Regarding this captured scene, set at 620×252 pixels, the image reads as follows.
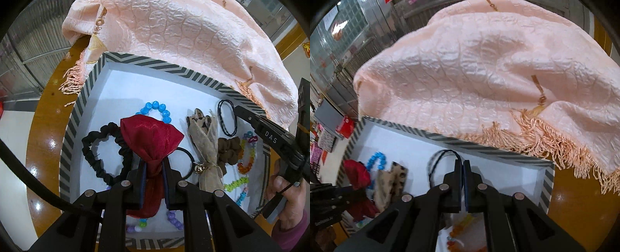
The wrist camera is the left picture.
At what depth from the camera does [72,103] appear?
14.3cm

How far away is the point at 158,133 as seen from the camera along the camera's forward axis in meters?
0.104

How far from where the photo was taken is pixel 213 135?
0.127m

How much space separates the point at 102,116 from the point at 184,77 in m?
0.127

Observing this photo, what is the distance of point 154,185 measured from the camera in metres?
0.109

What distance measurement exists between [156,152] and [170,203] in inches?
1.91

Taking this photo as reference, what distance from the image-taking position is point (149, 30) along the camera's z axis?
0.494ft

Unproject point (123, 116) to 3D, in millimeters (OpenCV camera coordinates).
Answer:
(-40, -17, 146)

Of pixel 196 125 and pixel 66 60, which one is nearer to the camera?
pixel 196 125

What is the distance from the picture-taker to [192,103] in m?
0.173

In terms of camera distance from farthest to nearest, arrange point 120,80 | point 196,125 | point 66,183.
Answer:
point 120,80 → point 196,125 → point 66,183

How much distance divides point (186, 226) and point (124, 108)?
14.1 cm

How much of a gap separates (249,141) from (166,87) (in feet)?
0.634

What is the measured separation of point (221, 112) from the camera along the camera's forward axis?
0.179 meters

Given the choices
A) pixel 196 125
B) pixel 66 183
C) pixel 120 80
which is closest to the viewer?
pixel 66 183

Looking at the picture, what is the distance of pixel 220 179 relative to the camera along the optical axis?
0.383ft

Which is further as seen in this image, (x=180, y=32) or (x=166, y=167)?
(x=180, y=32)

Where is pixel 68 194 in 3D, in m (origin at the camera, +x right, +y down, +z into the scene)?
(-0.095, 0.071, 0.090)

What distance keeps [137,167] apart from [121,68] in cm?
13.9

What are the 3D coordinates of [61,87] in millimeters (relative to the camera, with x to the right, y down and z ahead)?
(-154, -71, 142)

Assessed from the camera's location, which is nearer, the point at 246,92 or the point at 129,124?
the point at 129,124

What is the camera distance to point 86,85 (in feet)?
0.372

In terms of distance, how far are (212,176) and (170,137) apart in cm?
7.1
